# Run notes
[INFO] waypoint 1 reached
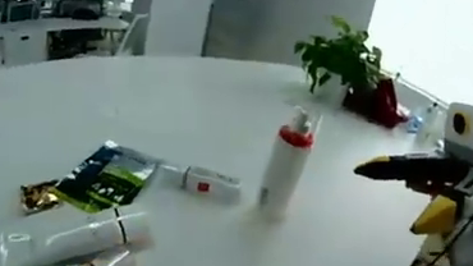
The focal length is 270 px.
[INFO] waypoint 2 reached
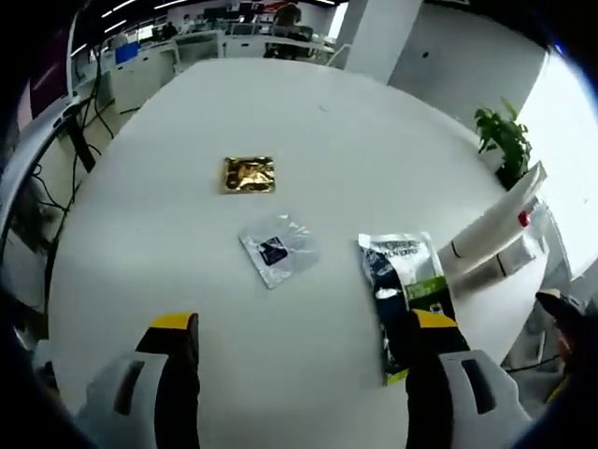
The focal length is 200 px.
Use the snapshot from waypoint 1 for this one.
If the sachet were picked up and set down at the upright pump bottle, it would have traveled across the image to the right.
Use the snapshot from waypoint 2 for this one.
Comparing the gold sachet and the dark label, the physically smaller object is the dark label.
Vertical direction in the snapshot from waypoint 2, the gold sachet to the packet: down.
